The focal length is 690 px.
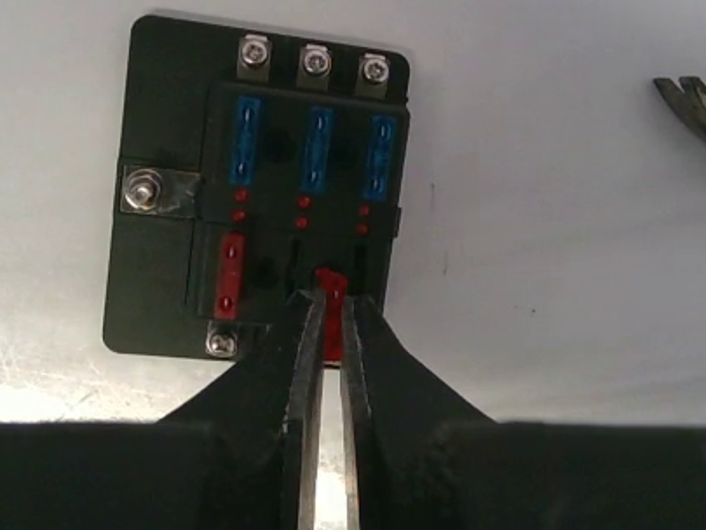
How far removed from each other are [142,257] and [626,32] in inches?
5.69

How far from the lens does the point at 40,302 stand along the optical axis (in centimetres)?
17.5

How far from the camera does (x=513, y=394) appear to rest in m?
0.204

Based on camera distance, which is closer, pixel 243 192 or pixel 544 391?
pixel 243 192

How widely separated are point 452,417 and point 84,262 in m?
0.124

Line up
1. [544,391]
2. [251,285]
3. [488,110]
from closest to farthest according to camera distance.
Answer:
[251,285] → [488,110] → [544,391]

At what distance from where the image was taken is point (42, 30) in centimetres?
16.2

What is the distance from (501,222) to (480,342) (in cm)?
3.5

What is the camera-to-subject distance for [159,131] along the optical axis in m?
0.168

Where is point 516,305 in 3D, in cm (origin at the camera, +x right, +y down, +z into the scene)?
(4.7, 1.2, 19.8)

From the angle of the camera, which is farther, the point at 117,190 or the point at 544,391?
the point at 544,391

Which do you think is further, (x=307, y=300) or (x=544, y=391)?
(x=544, y=391)

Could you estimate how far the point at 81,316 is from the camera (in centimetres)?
17.7

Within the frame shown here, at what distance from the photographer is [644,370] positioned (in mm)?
209

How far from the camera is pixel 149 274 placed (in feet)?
0.571

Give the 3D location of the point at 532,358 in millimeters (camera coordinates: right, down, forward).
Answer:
(52, 27, 202)

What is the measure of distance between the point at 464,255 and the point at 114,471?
6.50 inches

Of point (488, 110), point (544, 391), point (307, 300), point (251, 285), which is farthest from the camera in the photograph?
point (544, 391)

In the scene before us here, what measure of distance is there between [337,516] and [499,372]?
0.063m

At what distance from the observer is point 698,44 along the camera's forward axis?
0.191m

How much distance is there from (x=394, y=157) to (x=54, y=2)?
3.58 inches

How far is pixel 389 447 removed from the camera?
0.070 meters

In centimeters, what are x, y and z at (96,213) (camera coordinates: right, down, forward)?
(-6.5, -1.3, 17.3)
